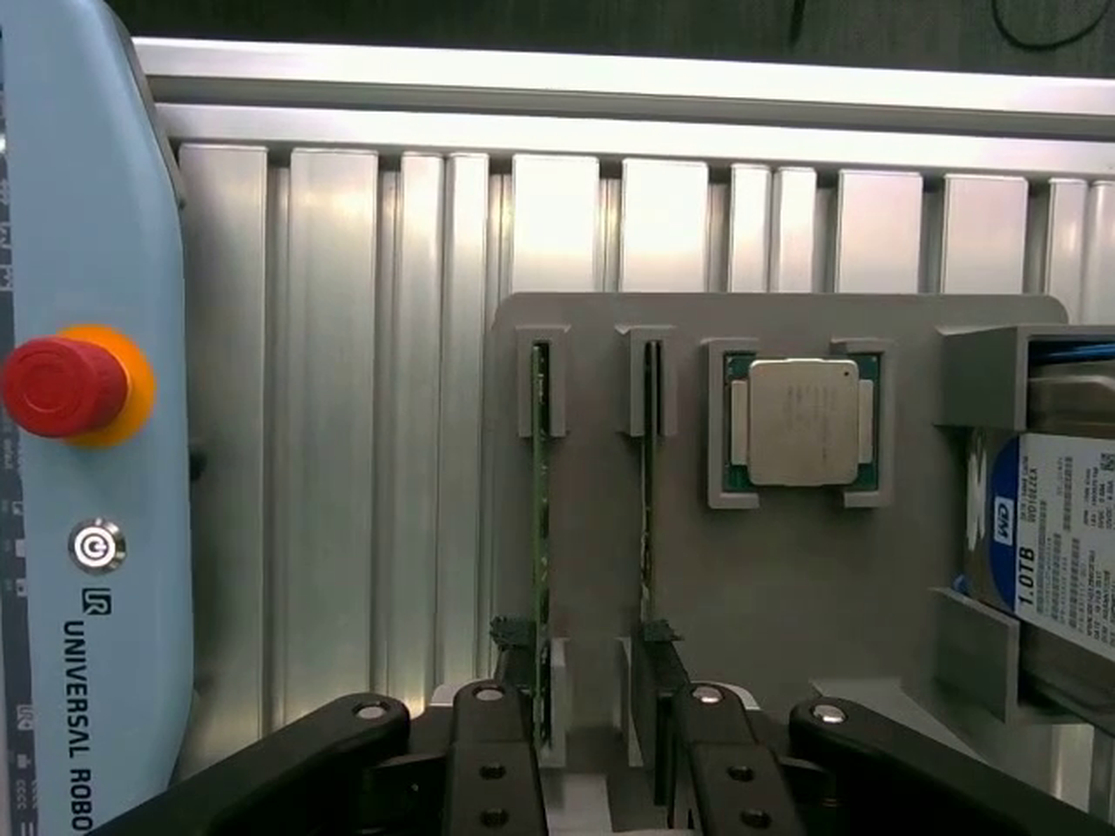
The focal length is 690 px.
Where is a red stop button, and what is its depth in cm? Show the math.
Pixel: (63, 384)
Opposite edges: (64, 338), (64, 438)
Size in the image = 438 - 338 = 100 px
Real size: about 2.8 cm
Depth = focal length * real size / size in the image = 690 * 2.8 / 100 = 19.3 cm
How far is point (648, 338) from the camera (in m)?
0.221
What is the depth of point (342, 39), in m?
1.070
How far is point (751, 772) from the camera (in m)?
0.083
